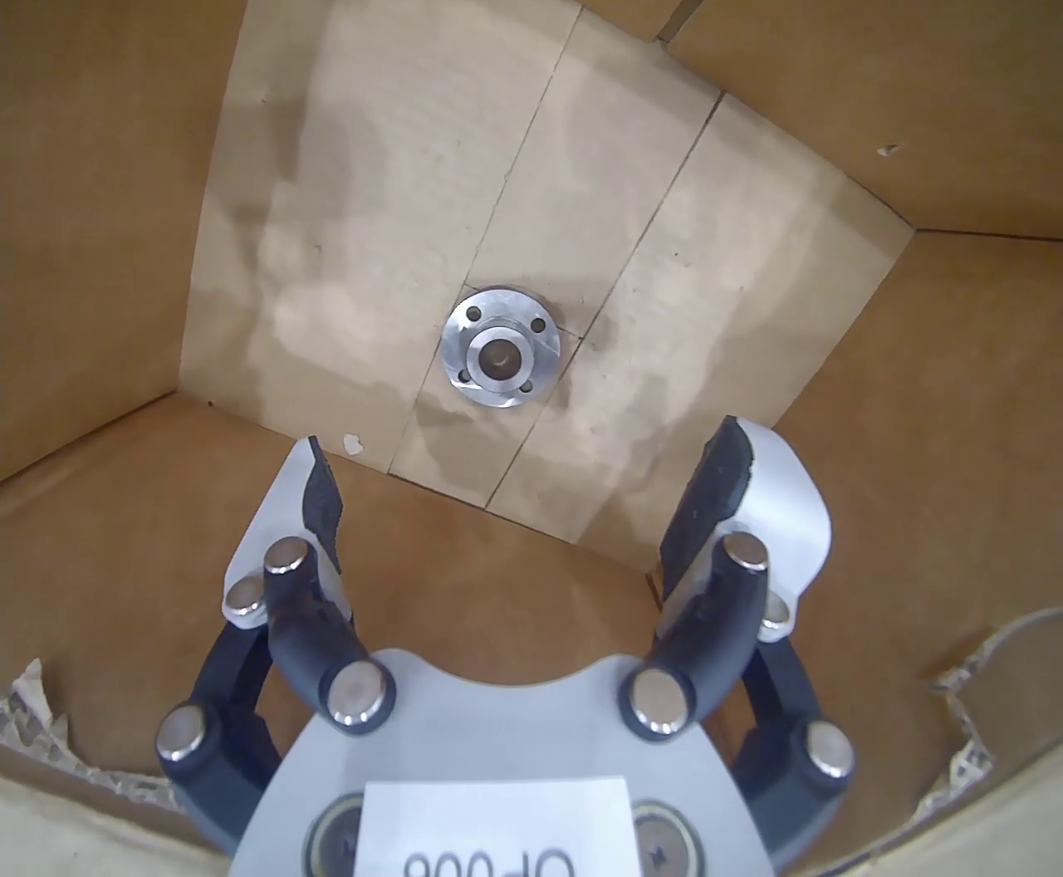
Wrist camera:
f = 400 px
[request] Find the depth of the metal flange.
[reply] I'd say 17.9 cm.
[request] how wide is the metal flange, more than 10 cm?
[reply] nope
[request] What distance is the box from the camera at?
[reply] Close to 12.5 cm.
